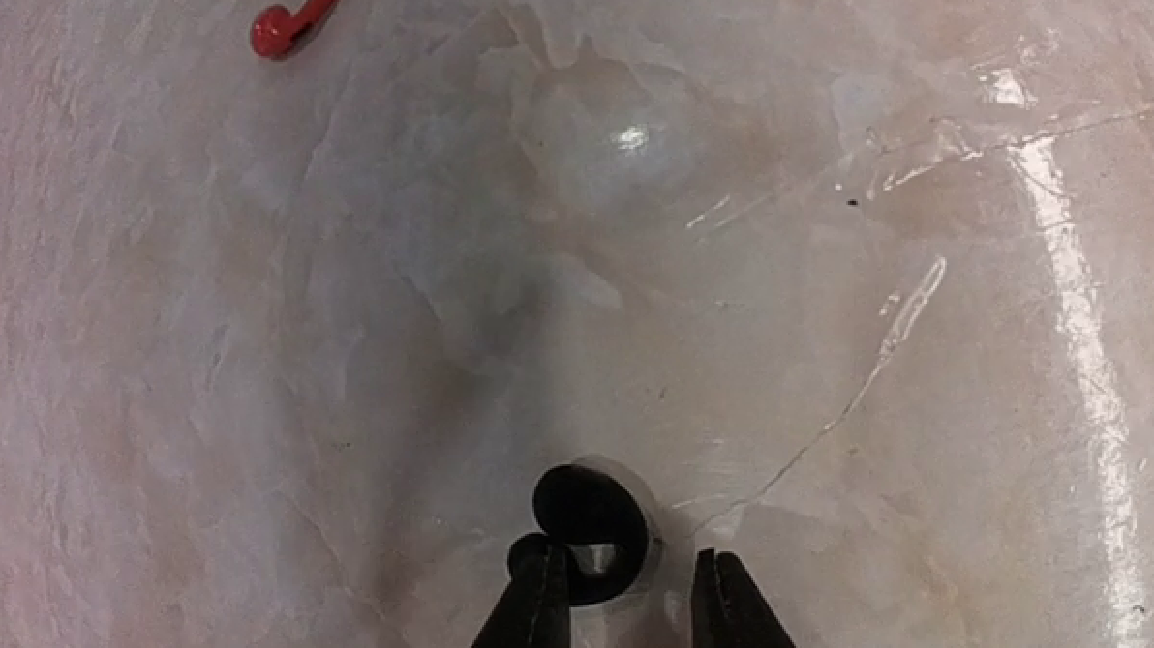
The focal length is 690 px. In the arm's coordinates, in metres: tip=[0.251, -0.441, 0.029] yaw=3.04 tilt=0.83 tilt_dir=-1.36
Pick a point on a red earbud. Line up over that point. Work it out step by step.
Red earbud: at (279, 29)
Spot straight below the gripper: (663, 562)
Error right in the picture: about -0.103 m
Error up in the picture: about 0.132 m
Picture right, in the arm's axes = (cos(yaw), sin(yaw)) = (cos(3.04), sin(3.04)) = (-0.995, 0.101)
Picture up, in the arm's axes = (-sin(yaw), cos(yaw)) = (-0.101, -0.995)
Move = error right * picture right + error up * picture up = -0.103 * (-0.995, 0.101) + 0.132 * (-0.101, -0.995) = (0.089, -0.142) m
New position = tip + move = (0.251, -0.441) + (0.089, -0.142) = (0.340, -0.583) m
Length of the move = sqrt(0.089^2 + (-0.142)^2) = 0.168 m
Already lined up (within 0.02 m)? 0.168 >= 0.02, so no
